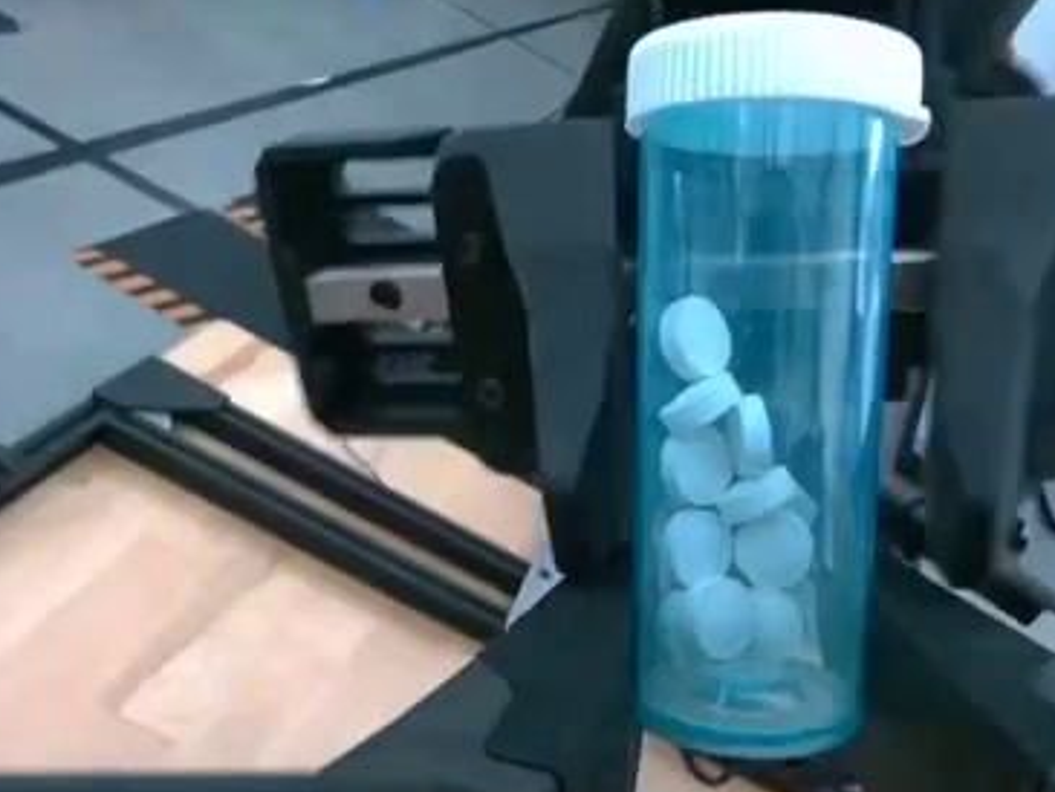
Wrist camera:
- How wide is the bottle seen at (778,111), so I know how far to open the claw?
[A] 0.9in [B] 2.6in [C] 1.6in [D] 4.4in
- [A]
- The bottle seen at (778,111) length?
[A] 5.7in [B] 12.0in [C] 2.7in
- [C]
